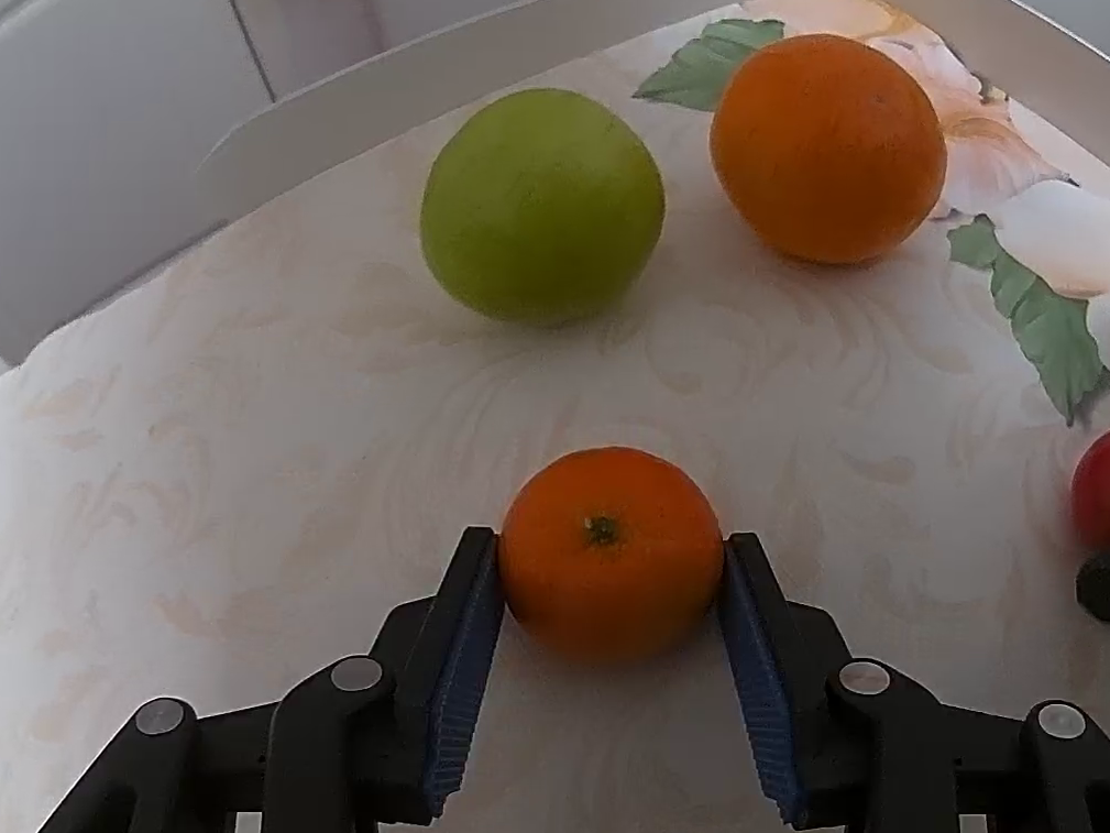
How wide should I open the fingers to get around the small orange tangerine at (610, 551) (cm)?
3.6

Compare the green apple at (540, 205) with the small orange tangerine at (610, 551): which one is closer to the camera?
small orange tangerine

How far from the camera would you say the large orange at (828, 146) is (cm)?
13.6

